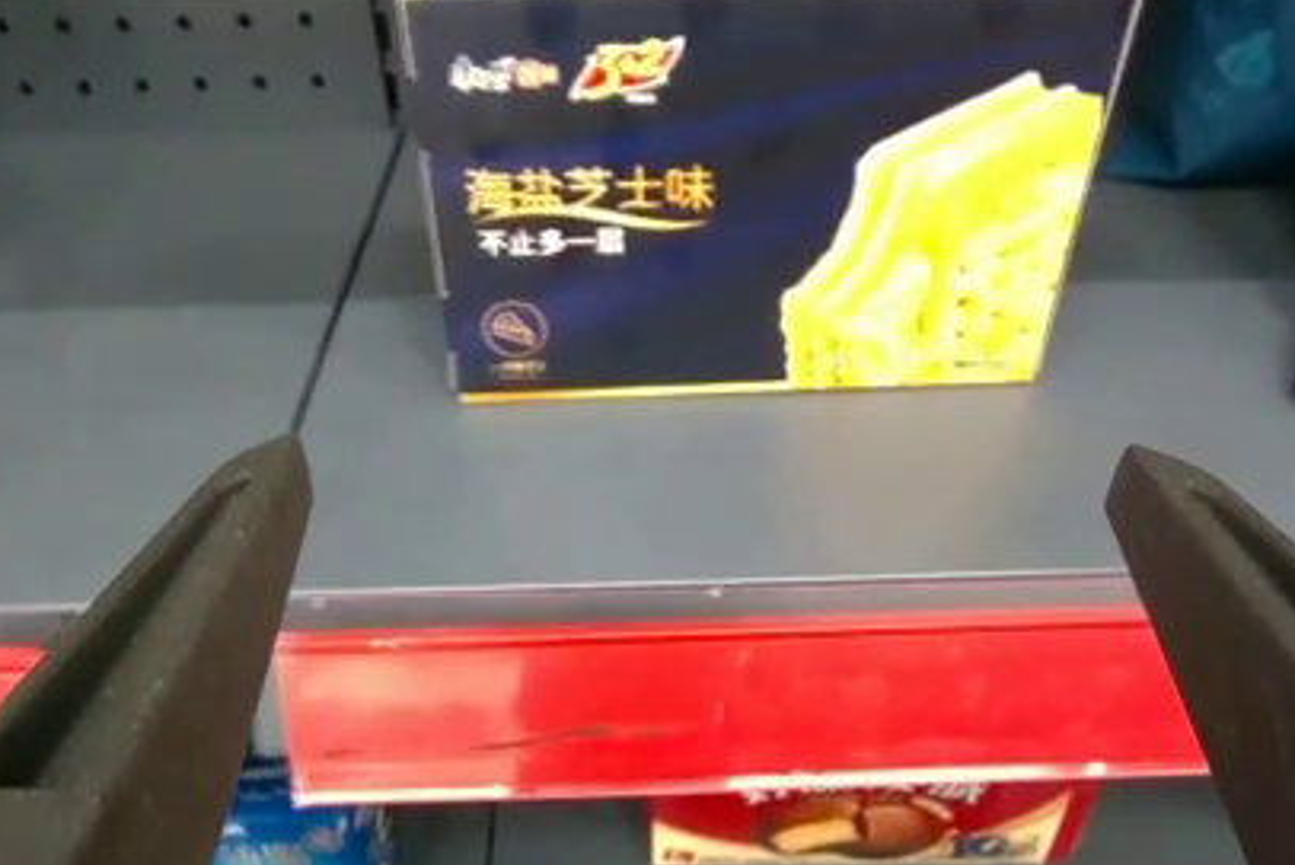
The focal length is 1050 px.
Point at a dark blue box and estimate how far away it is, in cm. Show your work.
Pixel: (763, 170)
Opposite edges: (423, 181), (1096, 159)
Span in pixels = sqrt((1096 - 423)**2 + (181 - 159)**2) = 673 px
Physical span ~ 16.5 cm
Depth = focal length * physical span / span in pixels = 1050 * 16.5 / 673 = 25.7 cm
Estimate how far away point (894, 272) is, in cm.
27.3
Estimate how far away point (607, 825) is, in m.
0.659
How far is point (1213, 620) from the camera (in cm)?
10.2
